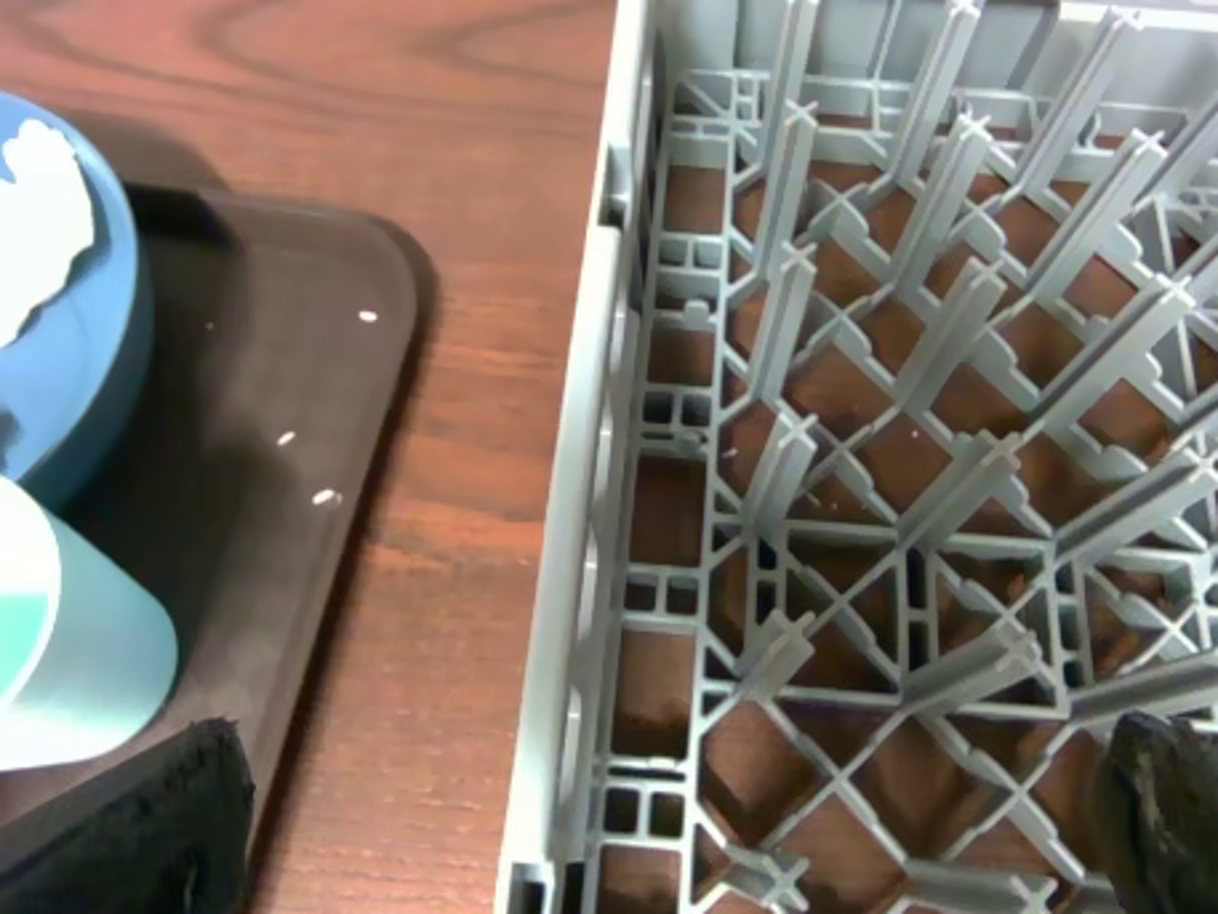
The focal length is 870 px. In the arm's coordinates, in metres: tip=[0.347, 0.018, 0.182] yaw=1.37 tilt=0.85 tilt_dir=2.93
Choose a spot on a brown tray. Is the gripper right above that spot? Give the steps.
Brown tray: pixel (294, 401)
Spot straight below the gripper: (652, 839)
Error right in the picture ≈ -0.134 m
Error up in the picture ≈ 0.148 m
Picture right, in the arm's axes = (cos(yaw), sin(yaw)) = (cos(1.37), sin(1.37)) = (0.199, 0.980)
Picture up, in the arm's axes = (-sin(yaw), cos(yaw)) = (-0.980, 0.199)
Move = error right × picture right + error up × picture up = -0.134 × (0.199, 0.980) + 0.148 × (-0.980, 0.199) = (-0.172, -0.102) m
Goal = tip + move = (0.347, 0.018) + (-0.172, -0.102) = (0.175, -0.084) m
Length of the move = √((-0.172)² + (-0.102)²) = 0.200 m
Lined up (within 0.02 m)? 0.200 ≥ 0.02, so no
